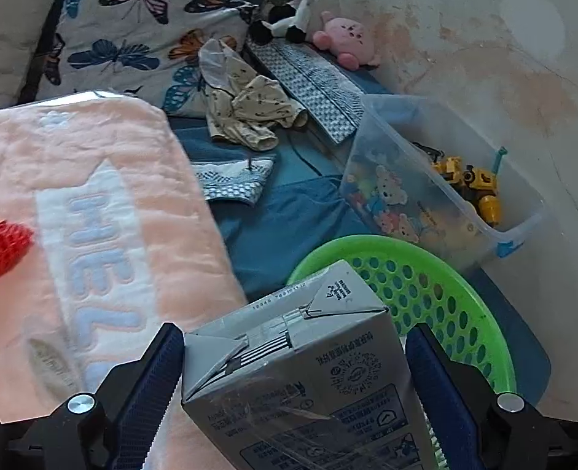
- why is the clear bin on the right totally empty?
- it isn't empty, there are toys inside it, including a yellow one.
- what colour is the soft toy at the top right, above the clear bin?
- pink
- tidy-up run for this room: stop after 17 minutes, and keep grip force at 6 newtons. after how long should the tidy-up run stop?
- 17 minutes
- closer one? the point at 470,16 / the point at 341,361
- The point at 341,361 is closer to the camera.
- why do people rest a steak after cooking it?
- resting lets the juices settle so less runs out when you cut it.
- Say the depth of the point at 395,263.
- About 40.9 centimeters.
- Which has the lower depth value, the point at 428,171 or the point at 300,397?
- Pretty sure it's the point at 300,397.
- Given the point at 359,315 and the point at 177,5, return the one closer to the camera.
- Looks like the point at 359,315.
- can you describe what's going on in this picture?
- a gripper is holding a pale, shiny package with folded ends near a round green container with holes. there's a peach-coloured cloth on the left and a clear bin with toys in it on the right. further back are some patterned fabrics and a couple of soft toys.
